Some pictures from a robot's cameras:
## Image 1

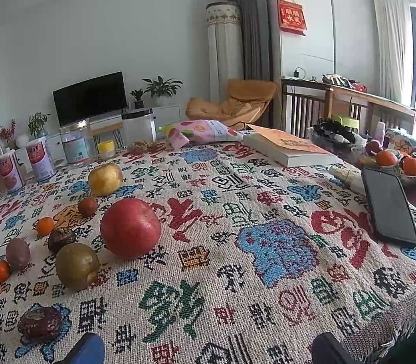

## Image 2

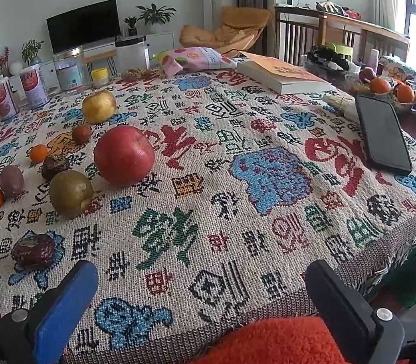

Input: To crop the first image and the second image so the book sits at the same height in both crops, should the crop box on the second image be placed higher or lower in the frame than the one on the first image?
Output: higher
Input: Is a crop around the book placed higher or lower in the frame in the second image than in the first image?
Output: higher
